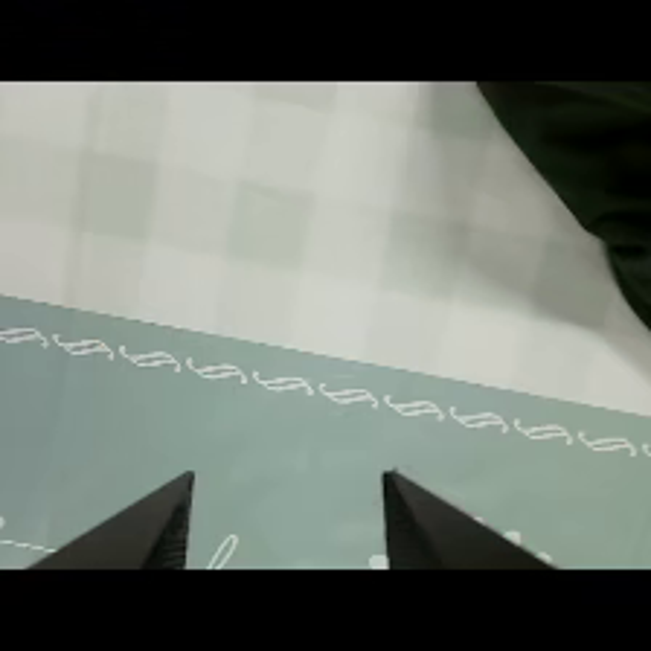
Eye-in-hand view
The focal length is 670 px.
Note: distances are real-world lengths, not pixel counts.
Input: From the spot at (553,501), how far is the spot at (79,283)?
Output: 29.3 cm
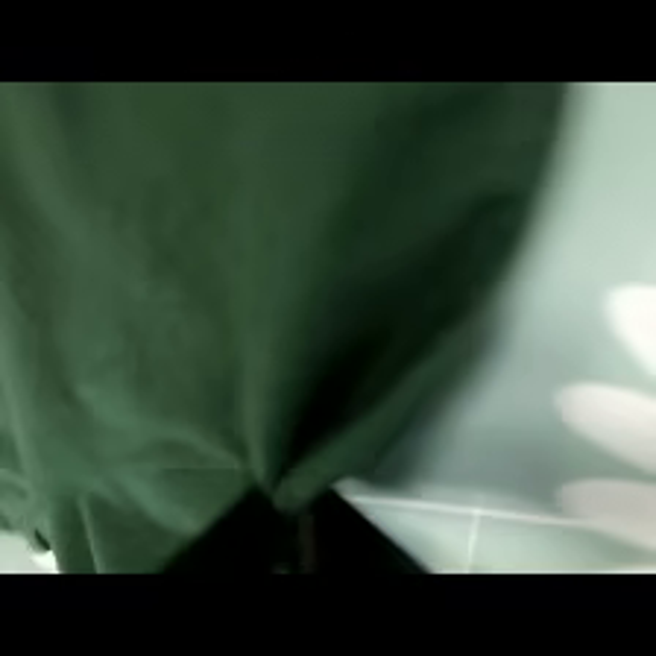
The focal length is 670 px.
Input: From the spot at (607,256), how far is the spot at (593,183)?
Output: 1.3 cm
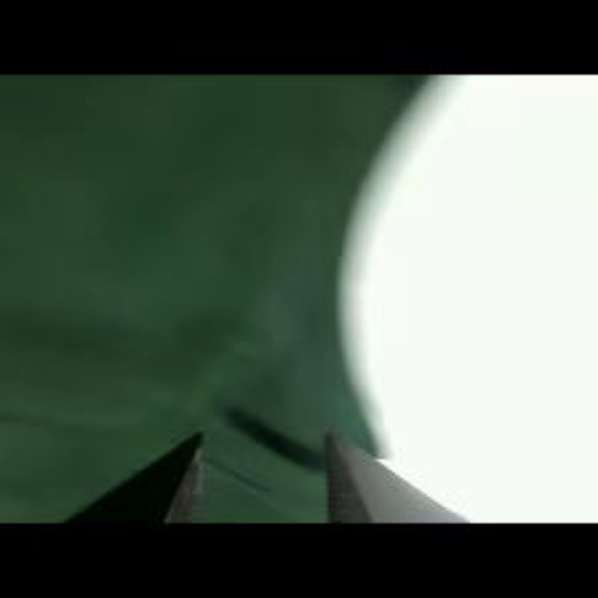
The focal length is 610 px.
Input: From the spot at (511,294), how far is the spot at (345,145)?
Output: 8.6 cm
